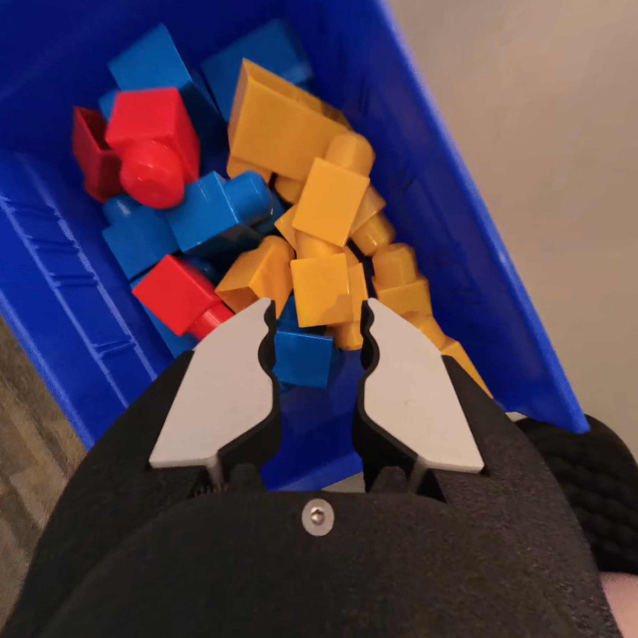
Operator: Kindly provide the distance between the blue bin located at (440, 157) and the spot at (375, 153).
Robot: 6.1 cm
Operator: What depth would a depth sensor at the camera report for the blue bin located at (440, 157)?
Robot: 11.4 cm
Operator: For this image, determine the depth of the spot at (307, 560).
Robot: 4.4 cm
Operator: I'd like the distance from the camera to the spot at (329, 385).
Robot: 23.0 cm
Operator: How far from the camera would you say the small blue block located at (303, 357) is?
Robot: 16.5 cm
